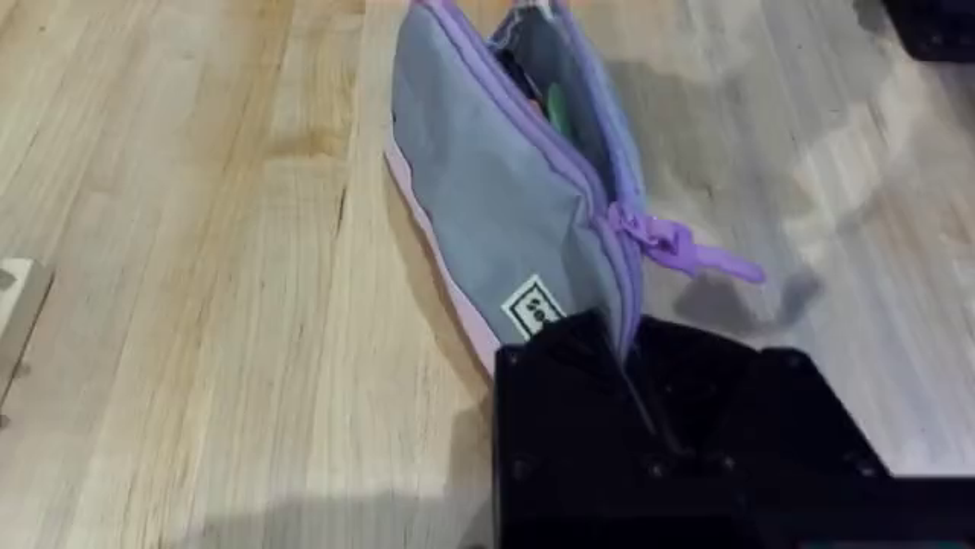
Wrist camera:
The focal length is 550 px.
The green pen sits 23.6 centimeters from the camera.
